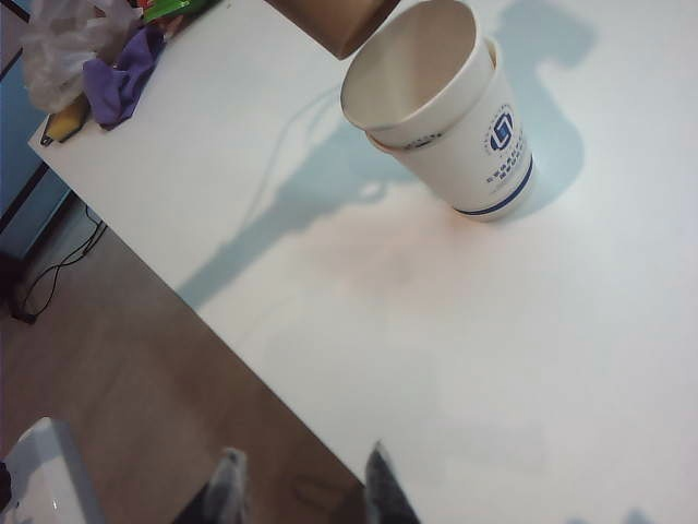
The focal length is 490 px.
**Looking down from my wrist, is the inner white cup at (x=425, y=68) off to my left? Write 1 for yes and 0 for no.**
0

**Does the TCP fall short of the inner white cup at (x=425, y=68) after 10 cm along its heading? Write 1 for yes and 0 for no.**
1

